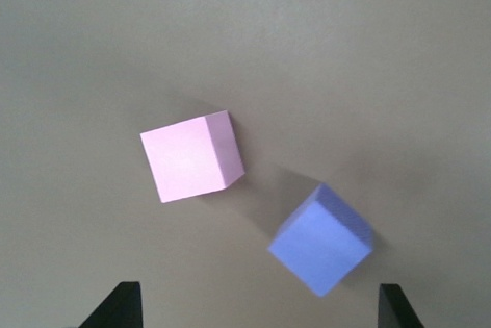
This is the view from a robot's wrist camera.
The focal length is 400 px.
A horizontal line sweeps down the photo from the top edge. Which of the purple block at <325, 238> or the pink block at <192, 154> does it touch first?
The pink block
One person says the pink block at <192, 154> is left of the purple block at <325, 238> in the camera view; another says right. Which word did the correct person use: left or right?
Left
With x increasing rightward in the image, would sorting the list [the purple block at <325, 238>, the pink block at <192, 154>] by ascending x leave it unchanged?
No
